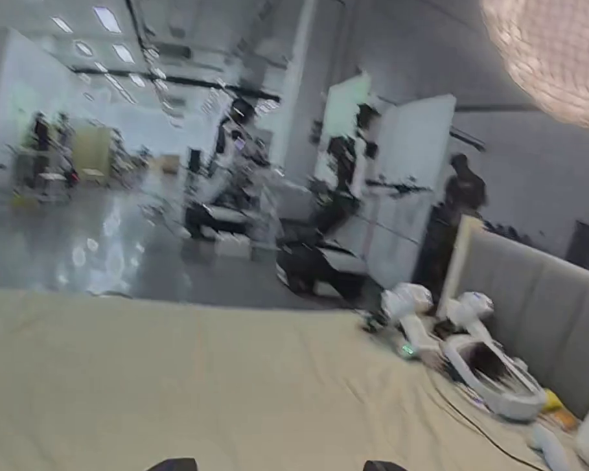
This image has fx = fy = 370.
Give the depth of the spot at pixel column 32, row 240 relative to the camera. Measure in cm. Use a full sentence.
The camera sees the spot at pixel column 32, row 240 at a depth of 293.8 cm.
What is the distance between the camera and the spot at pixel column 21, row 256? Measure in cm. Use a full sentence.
The depth of the spot at pixel column 21, row 256 is 245.1 cm.
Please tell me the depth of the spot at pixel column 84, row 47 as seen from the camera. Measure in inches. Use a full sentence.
The distance from the camera to the spot at pixel column 84, row 47 is 234.4 in.
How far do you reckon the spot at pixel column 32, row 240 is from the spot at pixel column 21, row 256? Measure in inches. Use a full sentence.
Between the spot at pixel column 32, row 240 and the spot at pixel column 21, row 256, the distance is 22.4 in.
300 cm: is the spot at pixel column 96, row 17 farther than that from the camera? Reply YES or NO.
YES
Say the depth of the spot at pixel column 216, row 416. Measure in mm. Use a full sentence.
Looking through the camera, the spot at pixel column 216, row 416 is about 513 mm away.
